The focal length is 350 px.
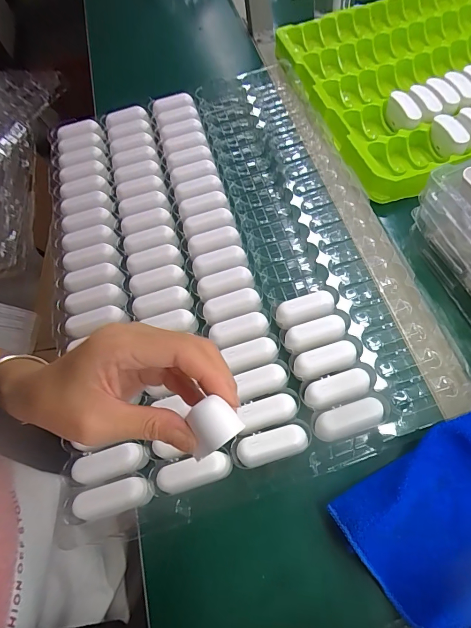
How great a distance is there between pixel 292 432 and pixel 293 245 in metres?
0.232

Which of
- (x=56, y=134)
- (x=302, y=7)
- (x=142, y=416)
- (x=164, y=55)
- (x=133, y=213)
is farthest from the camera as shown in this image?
(x=164, y=55)

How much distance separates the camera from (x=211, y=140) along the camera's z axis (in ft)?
1.714

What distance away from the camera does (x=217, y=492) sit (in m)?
0.312

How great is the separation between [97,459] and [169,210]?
306 millimetres

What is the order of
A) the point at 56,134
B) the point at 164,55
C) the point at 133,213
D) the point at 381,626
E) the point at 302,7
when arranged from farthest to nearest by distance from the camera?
the point at 164,55, the point at 302,7, the point at 56,134, the point at 133,213, the point at 381,626

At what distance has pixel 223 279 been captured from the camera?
0.391 meters

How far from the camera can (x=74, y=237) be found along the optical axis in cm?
46.7

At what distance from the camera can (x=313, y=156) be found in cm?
50.1

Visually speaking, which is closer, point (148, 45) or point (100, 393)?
point (100, 393)

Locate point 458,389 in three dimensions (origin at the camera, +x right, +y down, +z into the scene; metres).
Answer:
(0.214, 0.073, 0.304)

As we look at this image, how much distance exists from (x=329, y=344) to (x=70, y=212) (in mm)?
375

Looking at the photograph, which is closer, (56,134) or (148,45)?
(56,134)

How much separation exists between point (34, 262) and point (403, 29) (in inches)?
39.36

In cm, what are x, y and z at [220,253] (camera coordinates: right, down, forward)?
(-1.3, -6.9, 41.3)

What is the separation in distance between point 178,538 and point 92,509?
0.079 metres

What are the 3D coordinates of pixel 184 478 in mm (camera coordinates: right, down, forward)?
(-42, 145, 301)

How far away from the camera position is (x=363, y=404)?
0.299 m

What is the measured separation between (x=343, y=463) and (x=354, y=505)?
0.040 meters

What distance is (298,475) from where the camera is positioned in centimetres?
30.3

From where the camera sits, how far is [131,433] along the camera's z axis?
0.668ft

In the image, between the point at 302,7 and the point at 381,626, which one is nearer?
the point at 381,626

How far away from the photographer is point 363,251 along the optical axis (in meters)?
0.398
